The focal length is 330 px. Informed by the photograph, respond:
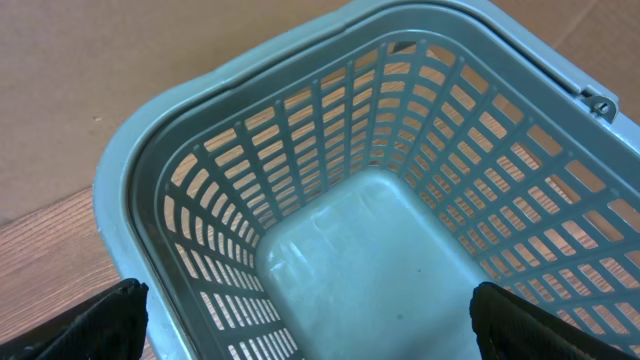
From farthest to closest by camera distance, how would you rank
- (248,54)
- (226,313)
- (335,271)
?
(335,271) → (226,313) → (248,54)

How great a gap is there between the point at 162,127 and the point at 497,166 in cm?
28.1

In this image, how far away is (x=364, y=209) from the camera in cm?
45.1

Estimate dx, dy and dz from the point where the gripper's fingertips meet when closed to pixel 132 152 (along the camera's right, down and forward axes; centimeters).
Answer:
(-10.9, -5.0, 9.6)

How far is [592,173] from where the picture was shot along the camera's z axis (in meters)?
0.225

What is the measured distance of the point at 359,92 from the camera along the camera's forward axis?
11.79 inches

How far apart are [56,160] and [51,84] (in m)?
0.130

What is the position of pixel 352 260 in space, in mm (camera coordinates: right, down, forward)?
(46, 107, 423)

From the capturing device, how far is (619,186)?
21.4cm

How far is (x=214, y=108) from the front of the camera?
21.2 cm

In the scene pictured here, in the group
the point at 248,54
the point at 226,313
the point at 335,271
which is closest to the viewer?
the point at 248,54

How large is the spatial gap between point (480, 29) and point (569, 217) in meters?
0.167

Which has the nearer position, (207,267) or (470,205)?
(207,267)

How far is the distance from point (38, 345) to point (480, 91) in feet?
0.999

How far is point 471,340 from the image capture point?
38.4cm

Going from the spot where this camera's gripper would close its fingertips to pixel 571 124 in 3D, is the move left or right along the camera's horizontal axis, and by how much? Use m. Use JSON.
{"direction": "right", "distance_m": 0.172}

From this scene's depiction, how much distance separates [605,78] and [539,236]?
1.103 ft

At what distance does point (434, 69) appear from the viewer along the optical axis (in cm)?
28.4

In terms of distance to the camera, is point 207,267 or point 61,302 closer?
point 207,267

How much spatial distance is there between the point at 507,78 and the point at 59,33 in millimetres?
393

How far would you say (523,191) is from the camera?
286mm

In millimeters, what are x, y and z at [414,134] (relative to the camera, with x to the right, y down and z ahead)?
(113, -51, 375)

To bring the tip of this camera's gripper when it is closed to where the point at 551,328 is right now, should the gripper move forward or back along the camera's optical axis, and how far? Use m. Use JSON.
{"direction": "back", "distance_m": 0.028}

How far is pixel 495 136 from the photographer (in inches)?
11.09

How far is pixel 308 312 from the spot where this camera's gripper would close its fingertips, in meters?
0.331

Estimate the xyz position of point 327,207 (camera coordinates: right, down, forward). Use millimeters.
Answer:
(14, 40, 453)

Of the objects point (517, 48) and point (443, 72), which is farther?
point (443, 72)
